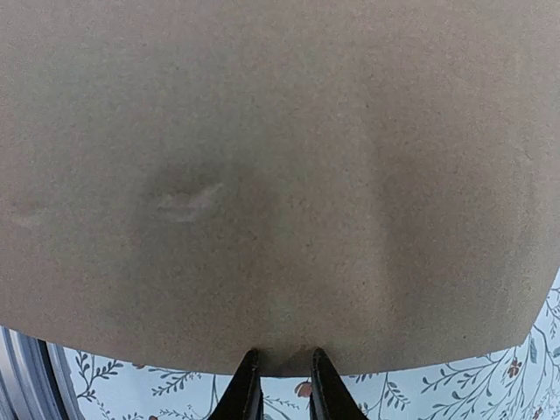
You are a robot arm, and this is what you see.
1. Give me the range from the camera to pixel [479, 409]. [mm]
Maybe 155 mm.
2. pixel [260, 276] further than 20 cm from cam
nope
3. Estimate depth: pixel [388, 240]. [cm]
Maybe 10.3 cm.
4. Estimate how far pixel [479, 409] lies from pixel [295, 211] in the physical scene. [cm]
It's about 21.7 cm.
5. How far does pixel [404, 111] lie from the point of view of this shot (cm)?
About 10.1 cm.
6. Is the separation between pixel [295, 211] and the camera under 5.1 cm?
nope
